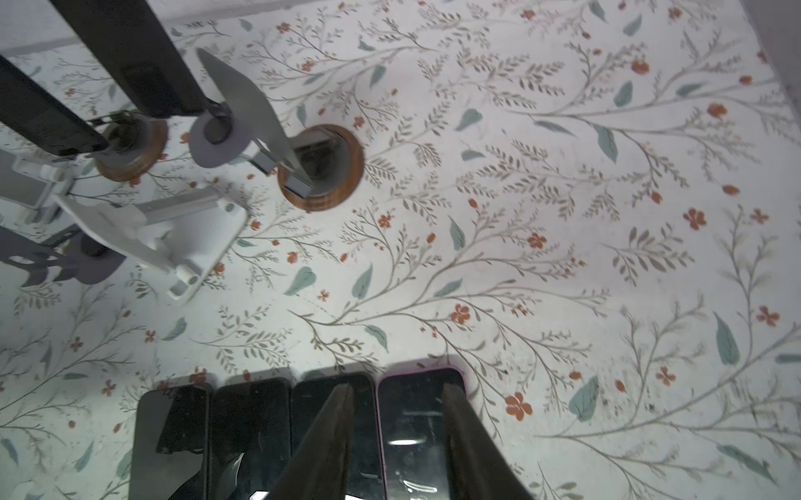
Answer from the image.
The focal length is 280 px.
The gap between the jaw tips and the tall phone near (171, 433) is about 26.0 cm.
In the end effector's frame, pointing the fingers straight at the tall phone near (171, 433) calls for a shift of 19.1 cm left and 15.5 cm down.
